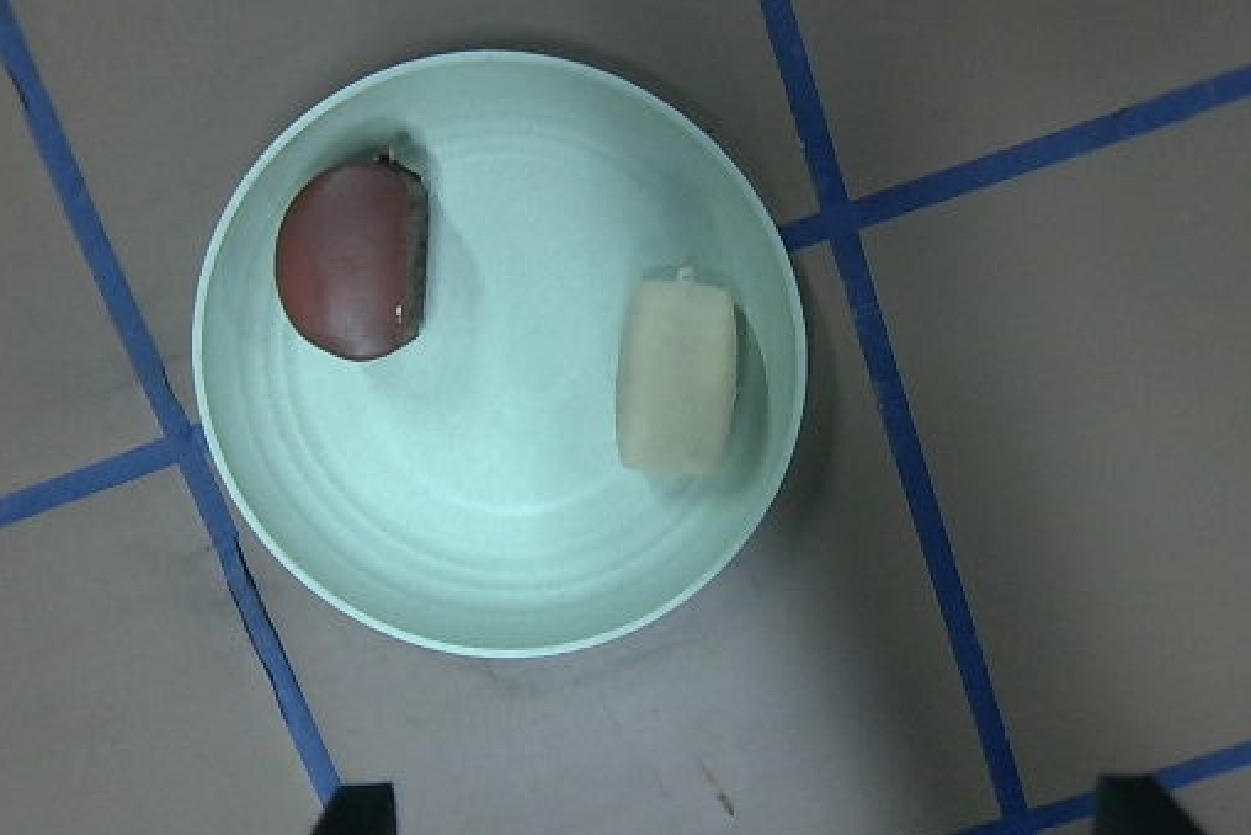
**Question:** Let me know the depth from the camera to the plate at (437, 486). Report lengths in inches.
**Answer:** The range from the camera to the plate at (437, 486) is 15.8 inches.

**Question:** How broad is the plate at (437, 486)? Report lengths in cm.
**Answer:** The width of the plate at (437, 486) is 19.9 centimeters.

